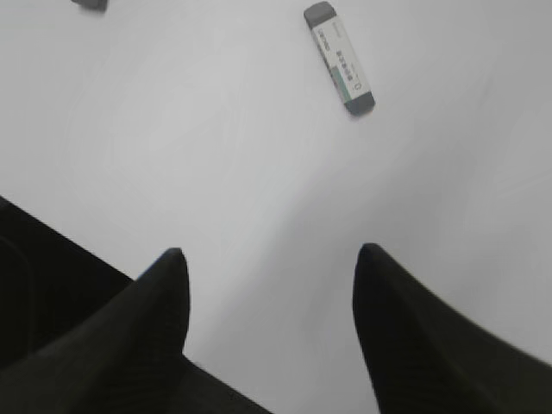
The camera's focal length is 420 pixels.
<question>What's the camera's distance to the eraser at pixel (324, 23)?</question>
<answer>Roughly 0.231 metres.</answer>
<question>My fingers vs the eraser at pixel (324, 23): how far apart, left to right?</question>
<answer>0.031 metres to the right.</answer>
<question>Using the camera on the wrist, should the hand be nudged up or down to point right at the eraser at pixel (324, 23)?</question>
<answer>Up.</answer>
